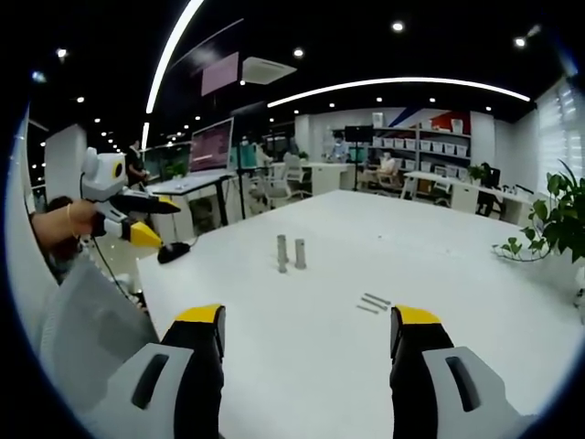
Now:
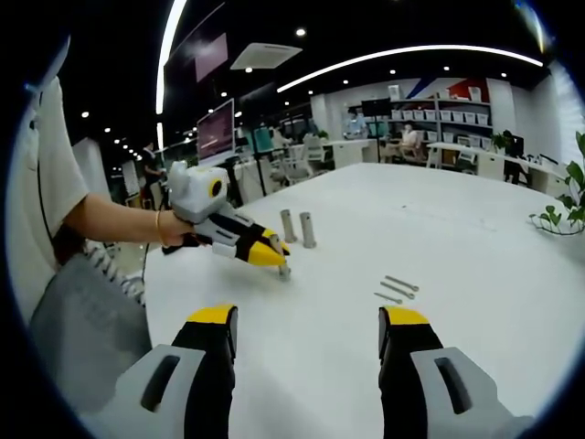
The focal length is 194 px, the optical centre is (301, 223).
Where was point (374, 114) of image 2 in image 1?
[355, 140]
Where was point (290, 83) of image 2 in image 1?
[278, 101]
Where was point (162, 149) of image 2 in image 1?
[144, 149]
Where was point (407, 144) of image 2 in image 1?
[384, 171]
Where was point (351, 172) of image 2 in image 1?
[333, 200]
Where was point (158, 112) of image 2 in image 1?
[148, 111]
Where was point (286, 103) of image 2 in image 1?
[271, 120]
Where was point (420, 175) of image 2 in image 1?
[397, 207]
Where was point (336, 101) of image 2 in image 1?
[320, 123]
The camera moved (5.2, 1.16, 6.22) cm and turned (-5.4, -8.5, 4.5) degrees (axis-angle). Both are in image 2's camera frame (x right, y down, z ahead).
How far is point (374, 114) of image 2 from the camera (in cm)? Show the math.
In image 1: (355, 140)
Lens distortion: too large to triangulate
Depth by eye ≈ 327.7 cm
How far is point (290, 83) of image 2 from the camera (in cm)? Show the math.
In image 1: (278, 101)
Lens distortion: too large to triangulate
Depth by eye ≈ 436.3 cm
